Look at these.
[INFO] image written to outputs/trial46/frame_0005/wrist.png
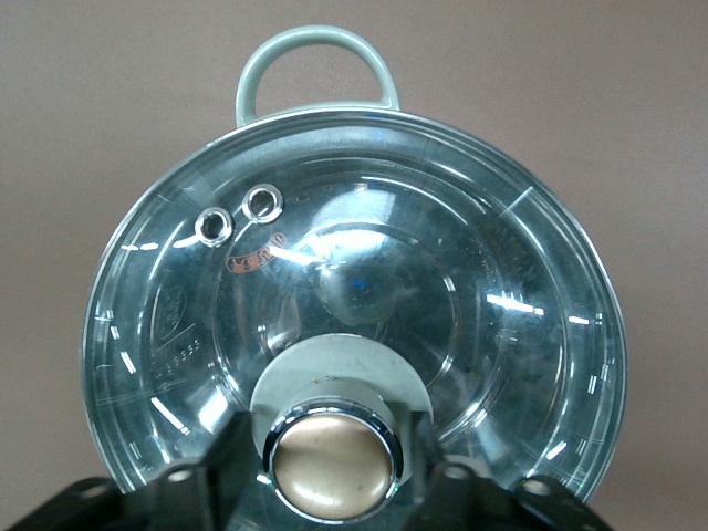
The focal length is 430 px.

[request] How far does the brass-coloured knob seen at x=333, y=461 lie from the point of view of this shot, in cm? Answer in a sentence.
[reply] Its depth is about 13.3 centimetres.
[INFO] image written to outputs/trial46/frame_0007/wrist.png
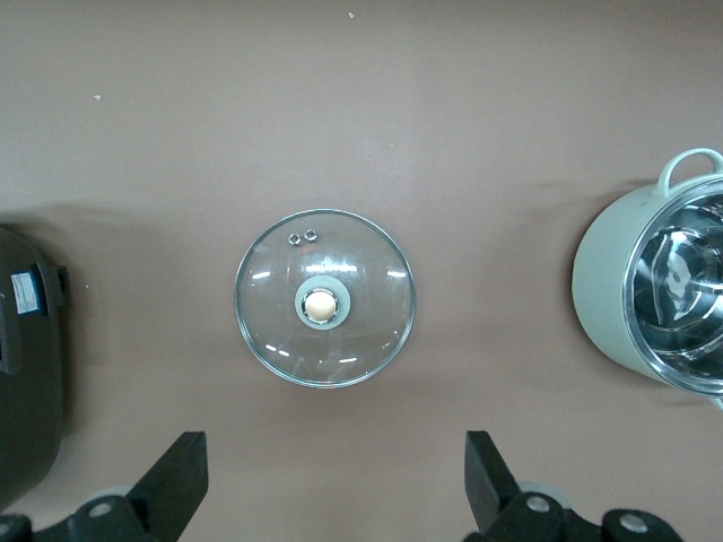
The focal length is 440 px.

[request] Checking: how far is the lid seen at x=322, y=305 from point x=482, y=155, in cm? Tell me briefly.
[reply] Roughly 28.4 centimetres in a straight line.
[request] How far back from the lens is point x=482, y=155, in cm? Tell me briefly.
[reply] Roughly 56.9 centimetres from the viewpoint.
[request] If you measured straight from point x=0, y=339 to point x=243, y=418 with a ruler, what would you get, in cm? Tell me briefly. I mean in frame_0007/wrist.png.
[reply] ~28.8 centimetres
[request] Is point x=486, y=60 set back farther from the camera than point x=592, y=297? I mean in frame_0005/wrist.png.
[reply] Yes
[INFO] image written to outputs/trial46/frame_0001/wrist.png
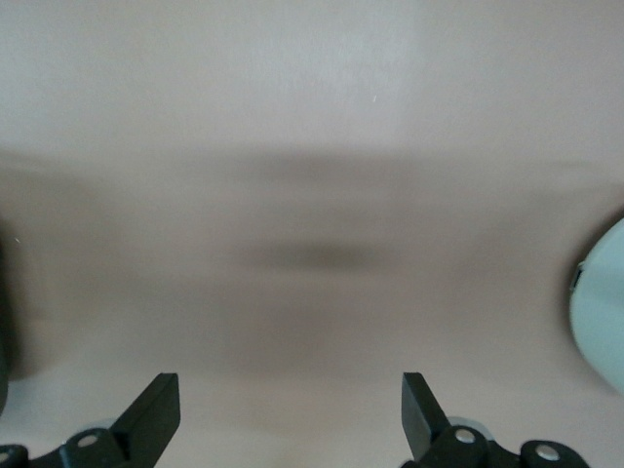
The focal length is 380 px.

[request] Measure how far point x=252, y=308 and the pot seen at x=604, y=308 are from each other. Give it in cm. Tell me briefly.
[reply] Best guess: 36.8 centimetres.
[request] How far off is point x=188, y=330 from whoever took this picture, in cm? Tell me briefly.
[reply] Somewhere near 47.4 centimetres.
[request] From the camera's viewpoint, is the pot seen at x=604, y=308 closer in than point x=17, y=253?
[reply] Yes
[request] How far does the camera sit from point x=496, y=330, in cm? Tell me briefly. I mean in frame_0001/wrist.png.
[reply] About 44.8 centimetres from the camera.
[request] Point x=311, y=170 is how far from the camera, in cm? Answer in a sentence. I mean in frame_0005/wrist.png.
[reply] That's 18.7 centimetres.
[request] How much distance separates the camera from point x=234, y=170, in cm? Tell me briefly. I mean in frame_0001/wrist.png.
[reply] Close to 40.4 centimetres.
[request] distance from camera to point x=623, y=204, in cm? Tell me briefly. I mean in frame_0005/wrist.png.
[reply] Depth: 30.1 centimetres.
